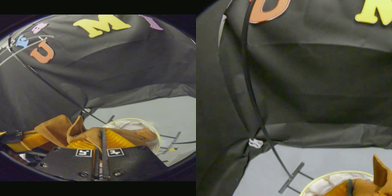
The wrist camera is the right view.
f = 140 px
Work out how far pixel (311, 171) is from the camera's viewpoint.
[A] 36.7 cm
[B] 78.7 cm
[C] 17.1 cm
B
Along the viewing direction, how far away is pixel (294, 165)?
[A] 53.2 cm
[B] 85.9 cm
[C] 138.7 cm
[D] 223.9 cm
B
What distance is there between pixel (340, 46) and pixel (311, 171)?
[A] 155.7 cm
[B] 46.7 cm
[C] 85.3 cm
C
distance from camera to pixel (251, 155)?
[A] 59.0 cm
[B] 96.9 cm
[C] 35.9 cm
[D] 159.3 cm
B
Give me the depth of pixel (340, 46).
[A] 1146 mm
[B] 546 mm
B
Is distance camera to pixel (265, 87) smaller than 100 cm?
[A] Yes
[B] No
A
